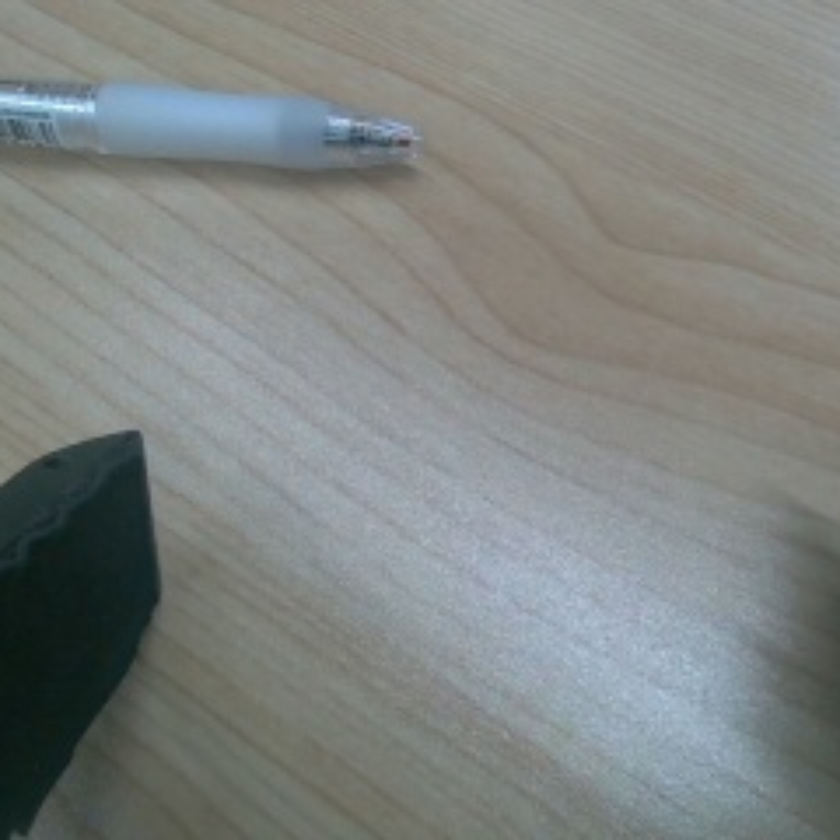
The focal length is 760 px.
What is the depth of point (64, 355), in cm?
11.5
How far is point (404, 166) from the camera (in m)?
0.13
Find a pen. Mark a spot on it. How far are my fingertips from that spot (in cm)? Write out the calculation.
Where the fingertips would meet: pixel (495, 478), depth ≈ 11.2 cm
Pen: pixel (120, 117), depth ≈ 12.5 cm
Ahead = object depth − fingertip depth = 12.5 − 11.2 = 1.3 cm
Right of the fingertips ≈ -6.1 cm
Down from the fingertips ≈ -5.9 cm
Total distance = √(ahead² + right² + down²) = √(1.3² + (-6.1)² + (-5.9)²) = 8.6 cm
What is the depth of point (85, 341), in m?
0.12
